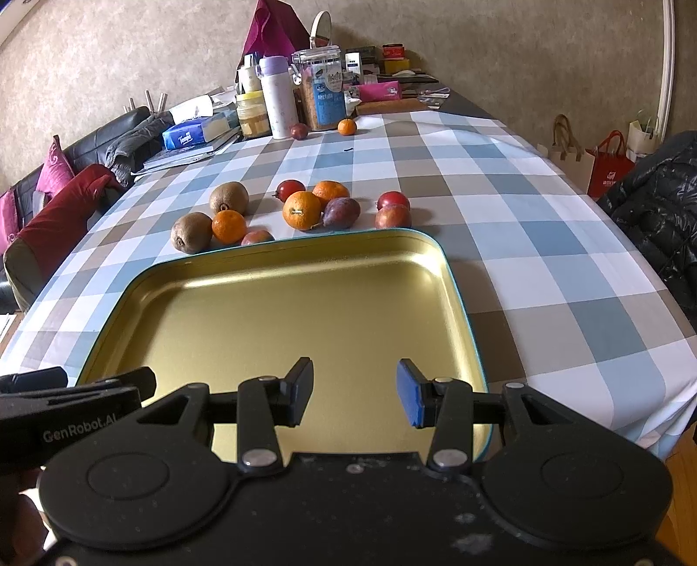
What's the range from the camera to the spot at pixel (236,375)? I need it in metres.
0.23 metres.
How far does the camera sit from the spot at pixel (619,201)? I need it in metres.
0.65 metres.
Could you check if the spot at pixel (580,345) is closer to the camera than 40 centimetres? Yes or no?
Yes.
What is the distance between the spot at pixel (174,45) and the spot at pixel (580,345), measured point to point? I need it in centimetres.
216 centimetres.
